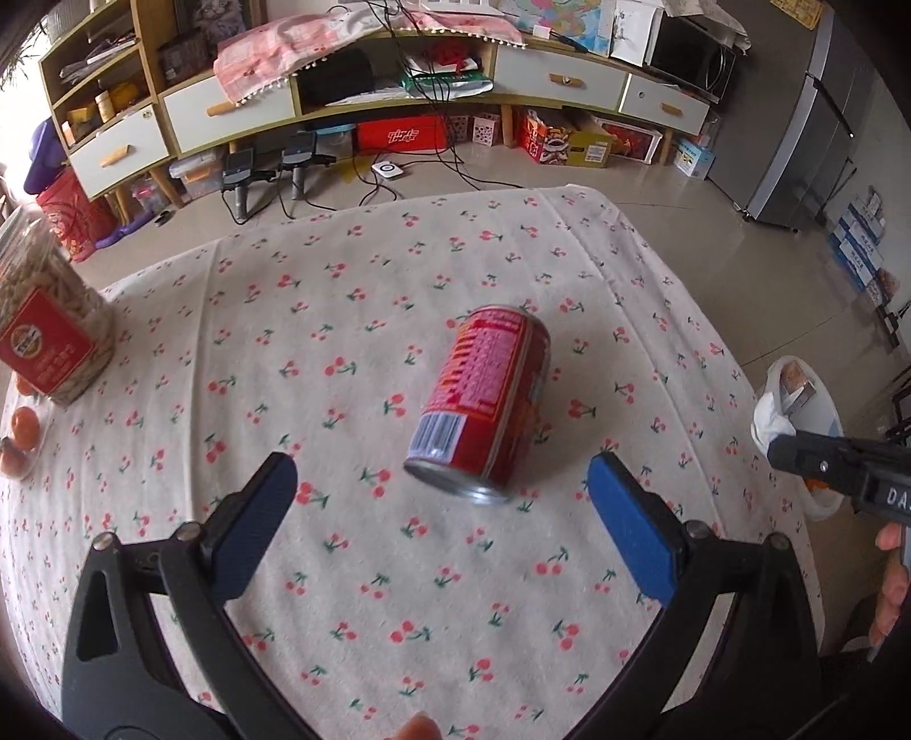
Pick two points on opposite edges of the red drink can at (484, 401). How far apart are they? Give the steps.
Real span ≈ 4.7 cm
Edges: (436, 383), (534, 420)
Apparent span = √((534 - 436)² + (420 - 383)²) = 105 px
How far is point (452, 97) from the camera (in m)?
0.760
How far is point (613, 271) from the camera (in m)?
0.252
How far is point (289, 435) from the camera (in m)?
0.178
